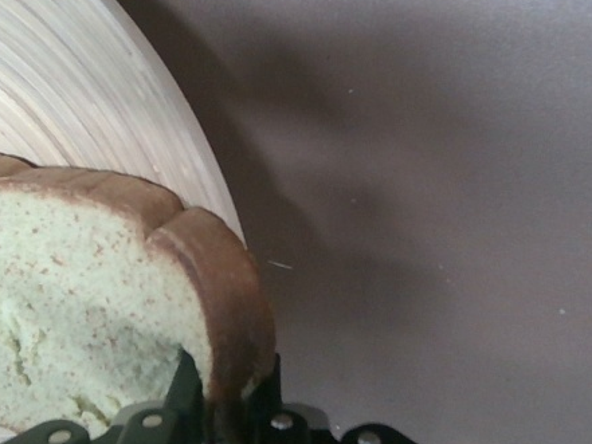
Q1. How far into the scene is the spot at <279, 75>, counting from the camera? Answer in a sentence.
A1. That's 169mm.

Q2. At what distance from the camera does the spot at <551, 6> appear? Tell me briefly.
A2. Depth: 148mm.

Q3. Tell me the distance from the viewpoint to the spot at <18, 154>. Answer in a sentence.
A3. It's 183mm away.

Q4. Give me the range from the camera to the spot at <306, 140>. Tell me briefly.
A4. About 176mm from the camera.

